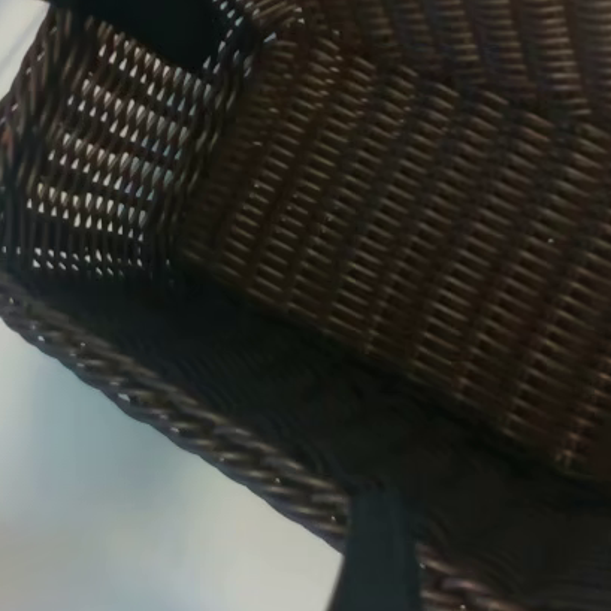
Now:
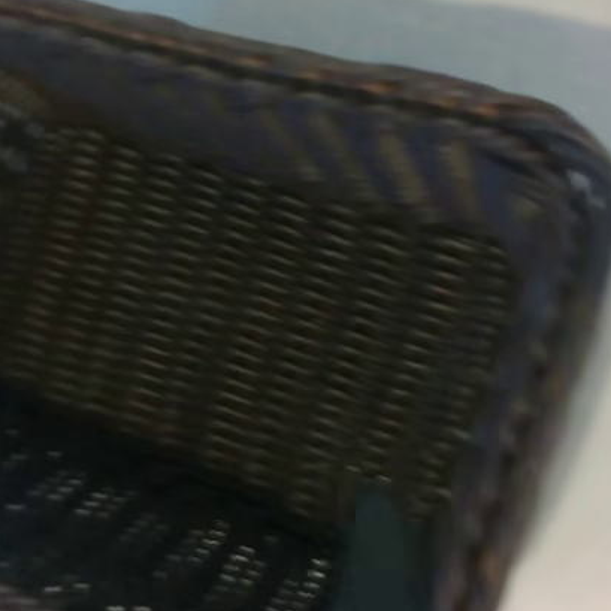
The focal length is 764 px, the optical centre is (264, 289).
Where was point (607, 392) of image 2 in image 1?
out of view
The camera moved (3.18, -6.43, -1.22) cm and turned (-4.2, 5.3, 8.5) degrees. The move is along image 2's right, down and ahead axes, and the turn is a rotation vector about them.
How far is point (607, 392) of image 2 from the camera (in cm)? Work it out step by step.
Same point in image 1: out of view, so can't triangulate
Depth ≈ 28.9 cm
